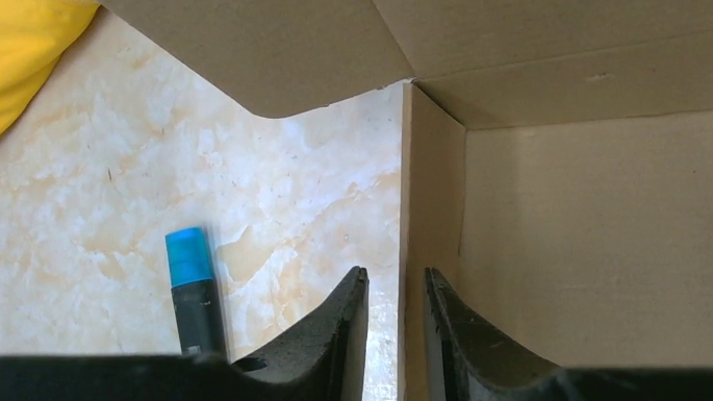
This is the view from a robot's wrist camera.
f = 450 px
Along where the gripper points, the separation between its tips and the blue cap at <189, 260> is 6.8 cm.
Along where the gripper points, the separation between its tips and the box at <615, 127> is 7.2 cm.
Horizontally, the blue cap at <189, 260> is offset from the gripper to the left.
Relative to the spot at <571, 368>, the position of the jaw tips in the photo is higher.
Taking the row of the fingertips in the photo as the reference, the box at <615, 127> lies above it.
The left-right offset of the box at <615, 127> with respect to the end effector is 9.4 cm to the right.
